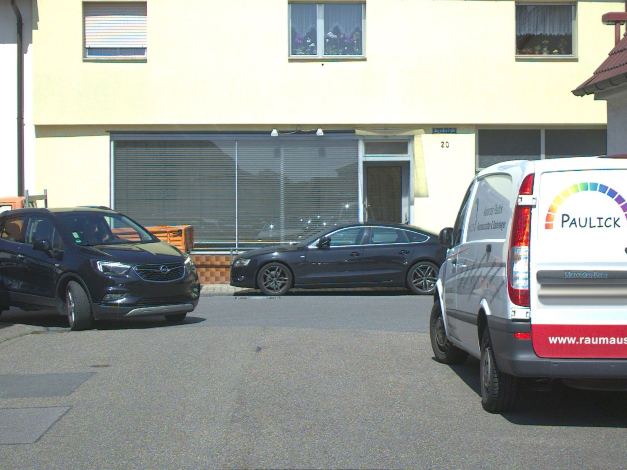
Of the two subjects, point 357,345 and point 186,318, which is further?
point 186,318

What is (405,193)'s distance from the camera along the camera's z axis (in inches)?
1261

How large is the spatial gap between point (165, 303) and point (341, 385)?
22.2ft

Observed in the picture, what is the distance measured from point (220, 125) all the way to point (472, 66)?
17.7 feet

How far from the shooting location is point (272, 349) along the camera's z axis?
14.7 meters

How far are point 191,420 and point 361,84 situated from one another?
739 inches

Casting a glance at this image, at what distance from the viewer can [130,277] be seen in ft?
57.7

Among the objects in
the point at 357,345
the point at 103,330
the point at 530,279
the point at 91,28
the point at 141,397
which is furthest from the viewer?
the point at 91,28

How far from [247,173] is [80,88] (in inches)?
152

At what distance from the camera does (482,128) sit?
91.8 ft

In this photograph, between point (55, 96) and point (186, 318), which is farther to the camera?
point (55, 96)

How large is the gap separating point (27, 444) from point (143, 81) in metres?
19.6

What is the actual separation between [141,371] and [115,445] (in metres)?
4.18

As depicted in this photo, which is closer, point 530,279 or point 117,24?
point 530,279

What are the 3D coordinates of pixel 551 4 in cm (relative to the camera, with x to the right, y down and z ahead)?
(497, -477, 2802)

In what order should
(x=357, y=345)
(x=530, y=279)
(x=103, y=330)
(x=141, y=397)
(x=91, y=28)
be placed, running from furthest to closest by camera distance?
(x=91, y=28) > (x=103, y=330) > (x=357, y=345) > (x=141, y=397) > (x=530, y=279)

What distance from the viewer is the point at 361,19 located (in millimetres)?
28401

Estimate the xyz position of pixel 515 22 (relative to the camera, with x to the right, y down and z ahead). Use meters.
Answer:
(4.19, -4.37, 27.84)

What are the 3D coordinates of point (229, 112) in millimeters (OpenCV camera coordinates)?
(-1737, -2509, 27777)

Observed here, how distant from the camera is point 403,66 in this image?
27.8m

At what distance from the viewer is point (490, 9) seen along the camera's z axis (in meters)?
27.9

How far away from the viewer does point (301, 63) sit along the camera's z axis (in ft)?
91.1

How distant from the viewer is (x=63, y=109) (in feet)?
90.9
